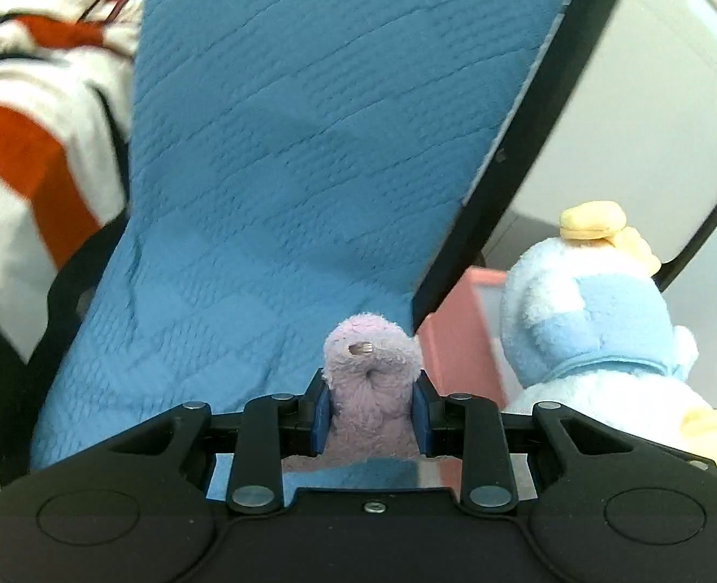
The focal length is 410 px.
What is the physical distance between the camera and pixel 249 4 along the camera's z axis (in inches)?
11.24

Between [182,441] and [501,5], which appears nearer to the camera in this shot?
[182,441]

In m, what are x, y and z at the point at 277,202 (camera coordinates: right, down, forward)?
(-0.090, -0.098, 0.438)

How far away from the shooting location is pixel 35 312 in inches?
11.18

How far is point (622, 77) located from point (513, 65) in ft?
0.347

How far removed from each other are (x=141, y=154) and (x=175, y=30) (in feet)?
0.476

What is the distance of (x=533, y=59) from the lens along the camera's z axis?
298mm

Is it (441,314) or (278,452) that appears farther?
(441,314)

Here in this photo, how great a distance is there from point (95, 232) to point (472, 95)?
434 mm

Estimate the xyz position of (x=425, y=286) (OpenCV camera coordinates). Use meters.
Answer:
(0.079, -0.006, 0.480)

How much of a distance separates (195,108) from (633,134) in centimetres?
44.0

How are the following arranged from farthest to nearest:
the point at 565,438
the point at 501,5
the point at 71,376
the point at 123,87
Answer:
the point at 123,87 > the point at 71,376 > the point at 501,5 > the point at 565,438

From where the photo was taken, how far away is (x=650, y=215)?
1.252ft

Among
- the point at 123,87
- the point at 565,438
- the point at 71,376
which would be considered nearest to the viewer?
the point at 565,438

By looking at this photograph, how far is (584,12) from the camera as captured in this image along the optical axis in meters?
0.238

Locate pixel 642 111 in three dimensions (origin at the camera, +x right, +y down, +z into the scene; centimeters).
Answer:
(27.2, -17.2, 29.3)

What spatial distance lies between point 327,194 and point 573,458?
0.395 meters

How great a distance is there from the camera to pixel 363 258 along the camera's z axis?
1.575 feet

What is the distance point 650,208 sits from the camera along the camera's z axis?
37.6 centimetres

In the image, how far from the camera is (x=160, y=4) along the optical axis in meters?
0.277

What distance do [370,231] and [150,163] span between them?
26.4cm

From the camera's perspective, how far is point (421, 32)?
0.298 m

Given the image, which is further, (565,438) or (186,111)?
(186,111)
